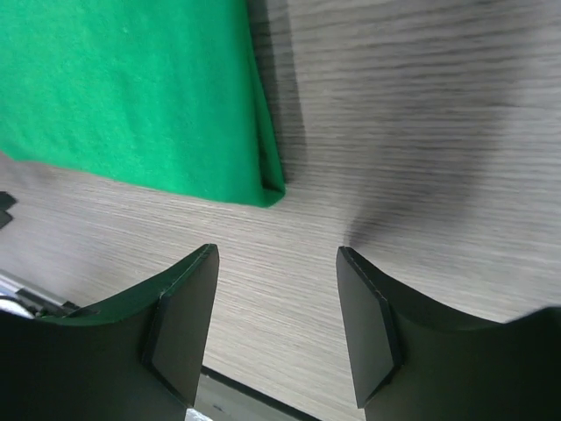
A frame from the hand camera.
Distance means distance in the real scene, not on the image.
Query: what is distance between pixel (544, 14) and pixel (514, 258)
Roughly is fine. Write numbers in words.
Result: Eight centimetres
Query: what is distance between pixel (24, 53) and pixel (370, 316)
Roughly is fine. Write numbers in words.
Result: Nineteen centimetres
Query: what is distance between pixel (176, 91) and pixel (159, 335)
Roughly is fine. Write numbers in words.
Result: Nine centimetres
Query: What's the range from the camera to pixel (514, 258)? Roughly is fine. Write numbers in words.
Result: Twelve centimetres
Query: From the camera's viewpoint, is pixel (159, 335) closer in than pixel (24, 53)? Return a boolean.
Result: True
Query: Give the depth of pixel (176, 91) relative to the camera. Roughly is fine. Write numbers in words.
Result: Thirteen centimetres
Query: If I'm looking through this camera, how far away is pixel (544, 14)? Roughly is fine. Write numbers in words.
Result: Eight centimetres
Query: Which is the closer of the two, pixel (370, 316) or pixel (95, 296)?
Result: Pixel (370, 316)
